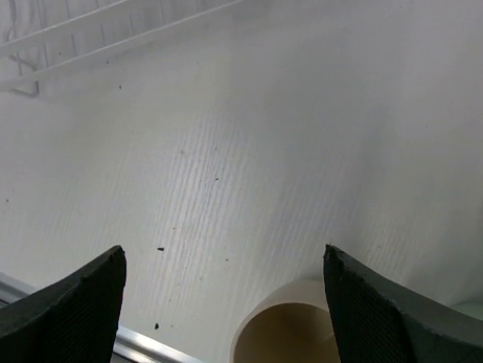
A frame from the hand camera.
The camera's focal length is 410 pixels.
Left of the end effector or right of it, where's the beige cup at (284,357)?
right
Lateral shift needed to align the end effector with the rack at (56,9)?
15.6 cm to the left
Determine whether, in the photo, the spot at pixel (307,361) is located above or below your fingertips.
below
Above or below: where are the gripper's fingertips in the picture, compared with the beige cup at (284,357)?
above
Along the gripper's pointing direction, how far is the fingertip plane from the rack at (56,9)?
roughly 29.9 cm
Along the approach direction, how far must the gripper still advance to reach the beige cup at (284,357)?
roughly 2.1 cm
